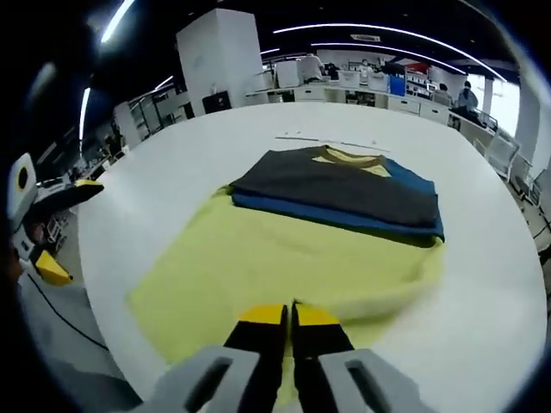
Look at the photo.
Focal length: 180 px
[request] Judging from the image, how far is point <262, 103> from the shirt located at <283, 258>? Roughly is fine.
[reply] 3190 mm
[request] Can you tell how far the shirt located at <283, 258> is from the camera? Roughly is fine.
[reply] 186 mm
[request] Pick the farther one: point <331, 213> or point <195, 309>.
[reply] point <331, 213>
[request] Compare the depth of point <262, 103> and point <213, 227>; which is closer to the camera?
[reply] point <213, 227>
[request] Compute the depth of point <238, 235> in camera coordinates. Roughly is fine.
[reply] 217 mm
